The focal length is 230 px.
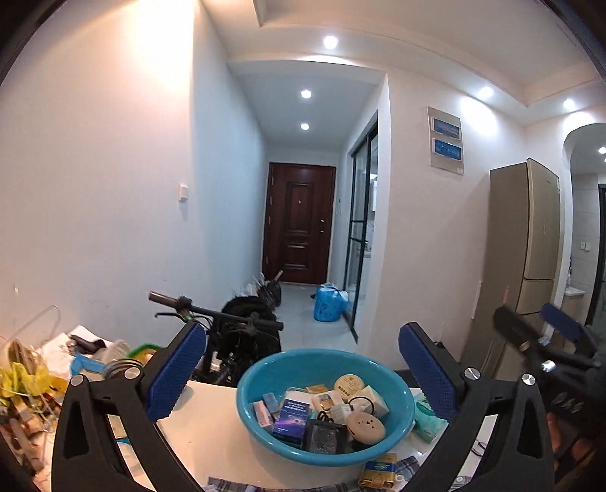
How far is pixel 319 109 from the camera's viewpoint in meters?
2.27

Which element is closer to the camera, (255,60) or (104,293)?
(104,293)

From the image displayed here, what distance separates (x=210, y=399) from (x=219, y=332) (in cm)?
33.4

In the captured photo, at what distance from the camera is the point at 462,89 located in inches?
49.50

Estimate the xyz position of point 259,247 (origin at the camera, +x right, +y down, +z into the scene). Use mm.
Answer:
(-716, -140, 3851)

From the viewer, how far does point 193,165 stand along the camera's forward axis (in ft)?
4.14

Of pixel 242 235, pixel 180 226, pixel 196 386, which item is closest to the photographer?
pixel 196 386

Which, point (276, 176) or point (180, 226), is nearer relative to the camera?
point (180, 226)

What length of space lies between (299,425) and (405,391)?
227 mm

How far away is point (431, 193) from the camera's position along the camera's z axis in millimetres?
1426

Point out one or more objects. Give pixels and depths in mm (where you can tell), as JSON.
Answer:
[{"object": "round tin", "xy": [349, 382], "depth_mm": 474}, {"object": "white table", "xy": [204, 435], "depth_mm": 328}, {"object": "yellow-and-blue packet", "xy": [378, 470]}, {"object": "blue bag", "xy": [327, 309], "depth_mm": 2730}, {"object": "round beige disc", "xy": [366, 427], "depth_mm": 309}, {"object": "dark blue box", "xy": [291, 416], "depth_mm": 341}]

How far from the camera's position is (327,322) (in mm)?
2715

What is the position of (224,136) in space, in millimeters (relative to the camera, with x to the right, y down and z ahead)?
(-647, -993, 1684)

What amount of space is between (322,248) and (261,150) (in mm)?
2015

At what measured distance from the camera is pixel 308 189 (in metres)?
4.05

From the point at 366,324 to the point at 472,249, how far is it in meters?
1.05

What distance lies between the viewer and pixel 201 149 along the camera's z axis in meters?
1.33

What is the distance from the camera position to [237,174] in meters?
2.21
